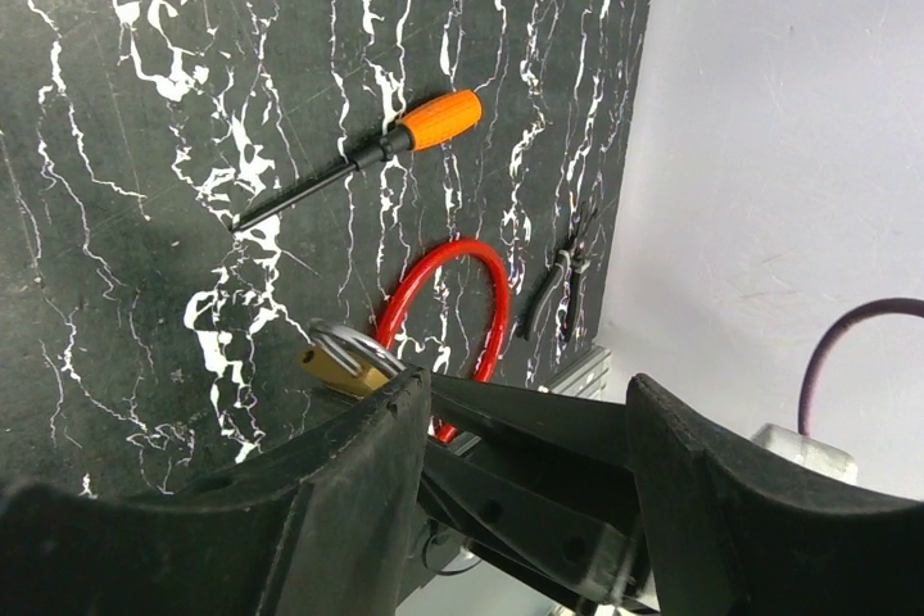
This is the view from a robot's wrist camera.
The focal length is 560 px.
is it lined up with the orange screwdriver at <447, 114> within 4 cm or not
Options: No | Yes
No
After a 20 cm push forward along its pointing axis, is the end effector still shy of the orange screwdriver at <447, 114>?
Options: No | Yes
Yes
